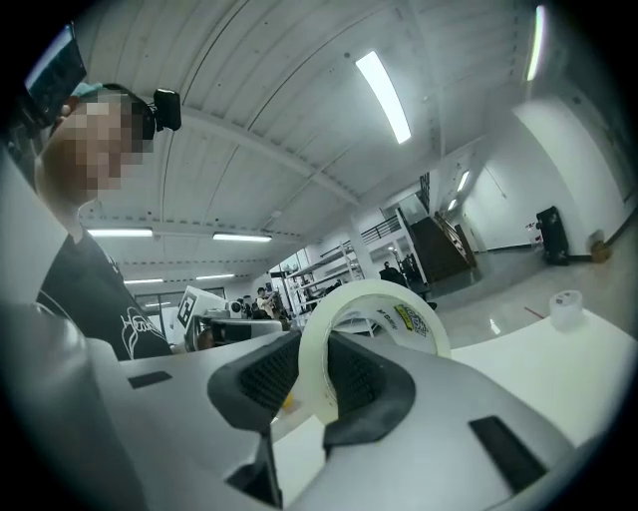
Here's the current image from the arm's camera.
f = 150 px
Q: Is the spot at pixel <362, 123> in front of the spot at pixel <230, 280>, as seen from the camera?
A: Yes
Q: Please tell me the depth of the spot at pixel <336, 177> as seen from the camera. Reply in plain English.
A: In camera coordinates, the spot at pixel <336, 177> has a depth of 7.4 ft.
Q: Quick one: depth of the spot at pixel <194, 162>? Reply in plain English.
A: The camera depth at the spot at pixel <194, 162> is 3.9 ft.
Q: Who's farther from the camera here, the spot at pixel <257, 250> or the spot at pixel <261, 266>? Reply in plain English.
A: Comparing the spot at pixel <257, 250> with the spot at pixel <261, 266>, the object at greater depth is the spot at pixel <261, 266>.
